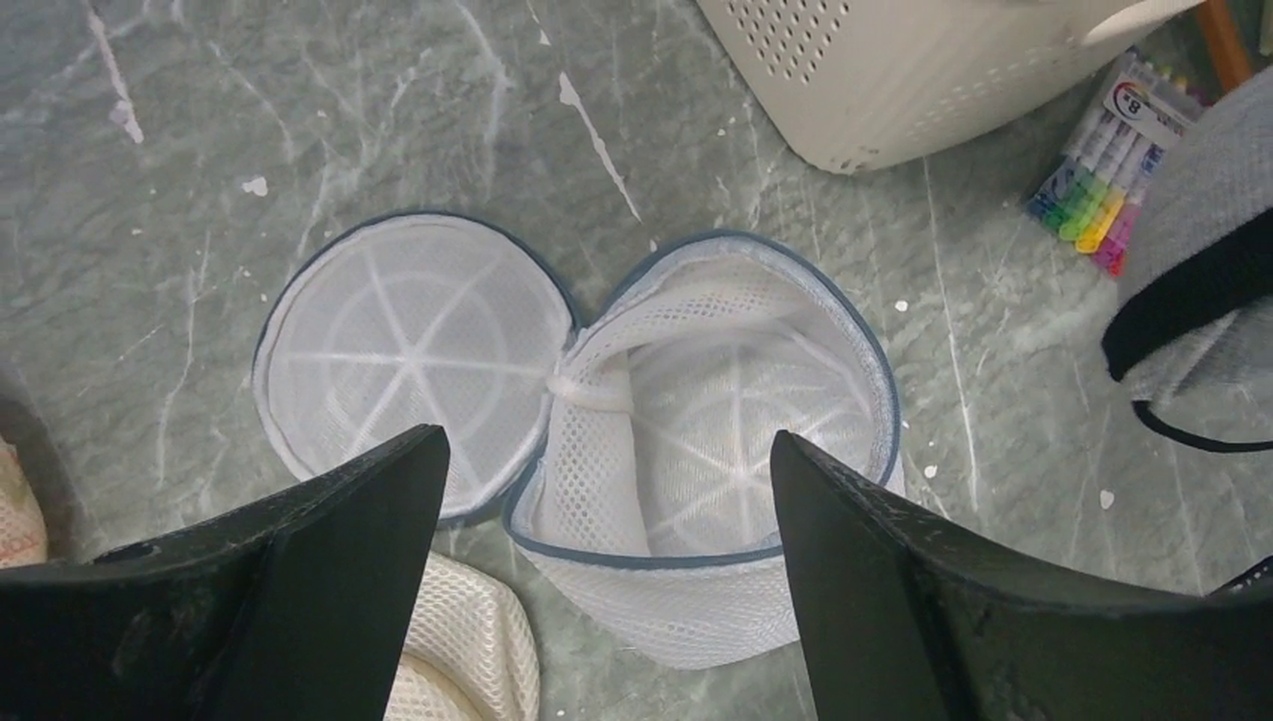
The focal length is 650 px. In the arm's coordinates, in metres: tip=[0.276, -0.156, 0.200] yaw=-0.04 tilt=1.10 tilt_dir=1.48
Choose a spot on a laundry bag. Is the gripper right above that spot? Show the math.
Laundry bag: pixel (616, 416)
Going straight down, the gripper lands at: (589, 467)
Error right in the image ≈ 0.012 m
Error up in the image ≈ 0.024 m
Image right, in the arm's axes = (cos(yaw), sin(yaw)) = (cos(-0.04), sin(-0.04)) = (0.999, -0.040)
Image up, in the arm's axes = (-sin(yaw), cos(yaw)) = (0.040, 0.999)
Move = error right × image right + error up × image up = 0.012 × (0.999, -0.040) + 0.024 × (0.040, 0.999) = (0.013, 0.023) m
Goal = tip + move = (0.276, -0.156) + (0.013, 0.023) = (0.289, -0.133) m
Length of the move = √(0.013² + 0.023²) = 0.026 m
Lined up (within 0.02 m)? 0.026 ≥ 0.02, so no
